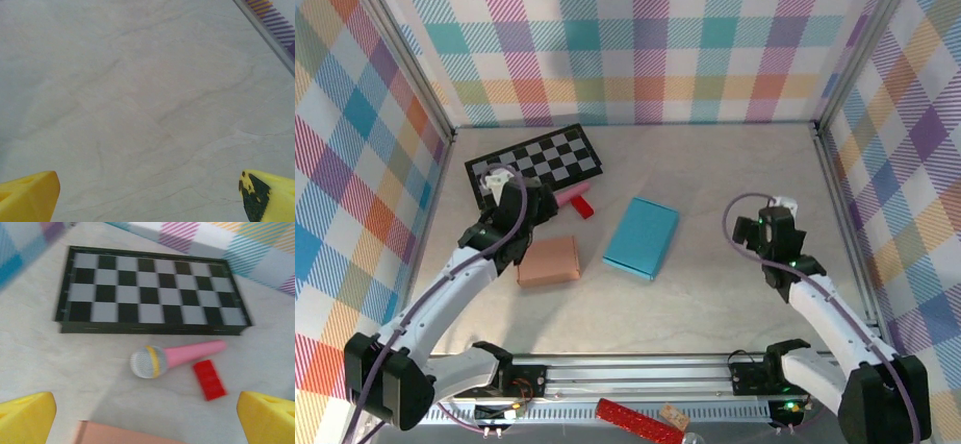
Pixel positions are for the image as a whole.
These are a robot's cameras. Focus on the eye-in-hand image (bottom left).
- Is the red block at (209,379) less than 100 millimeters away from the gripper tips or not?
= no
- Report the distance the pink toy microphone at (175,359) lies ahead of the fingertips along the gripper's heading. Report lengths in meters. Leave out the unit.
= 0.176
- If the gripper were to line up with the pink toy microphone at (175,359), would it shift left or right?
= right
